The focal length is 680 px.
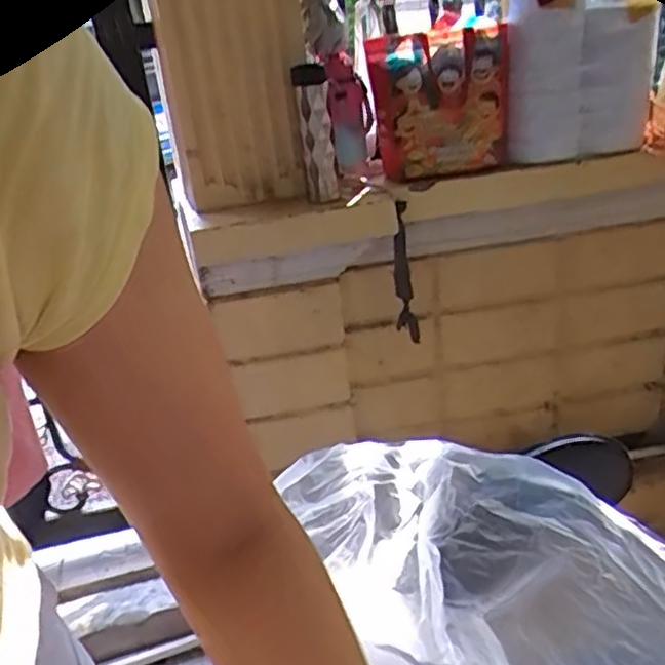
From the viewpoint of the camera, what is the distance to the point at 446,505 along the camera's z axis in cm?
77.3

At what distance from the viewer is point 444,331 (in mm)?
1646

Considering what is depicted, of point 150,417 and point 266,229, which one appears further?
point 266,229

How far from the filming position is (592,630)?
767 mm

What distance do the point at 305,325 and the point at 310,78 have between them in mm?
525

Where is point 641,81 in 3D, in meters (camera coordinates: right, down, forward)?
(0.606, -0.492, 1.341)

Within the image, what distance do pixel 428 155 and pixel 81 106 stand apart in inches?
46.30

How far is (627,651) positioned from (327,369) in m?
0.886

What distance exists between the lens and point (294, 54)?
1279mm

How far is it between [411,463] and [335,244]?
550 mm

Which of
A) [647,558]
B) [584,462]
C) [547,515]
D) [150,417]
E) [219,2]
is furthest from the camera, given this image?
[219,2]

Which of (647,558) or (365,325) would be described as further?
(365,325)

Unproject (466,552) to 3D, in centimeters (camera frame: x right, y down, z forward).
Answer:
(14.8, 24.3, 75.5)

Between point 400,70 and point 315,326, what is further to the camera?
point 315,326

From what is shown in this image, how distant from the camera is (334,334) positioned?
1479 mm

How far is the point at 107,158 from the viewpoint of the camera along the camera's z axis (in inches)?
10.35

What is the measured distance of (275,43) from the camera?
1261 mm

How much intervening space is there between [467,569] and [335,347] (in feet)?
2.627

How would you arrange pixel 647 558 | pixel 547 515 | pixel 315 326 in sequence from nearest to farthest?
pixel 647 558 < pixel 547 515 < pixel 315 326

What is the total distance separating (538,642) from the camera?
0.802 m

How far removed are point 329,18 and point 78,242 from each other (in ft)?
3.793

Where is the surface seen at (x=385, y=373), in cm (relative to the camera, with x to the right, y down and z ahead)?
(12.0, 9.2, 155.8)

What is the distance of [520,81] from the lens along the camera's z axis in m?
1.394
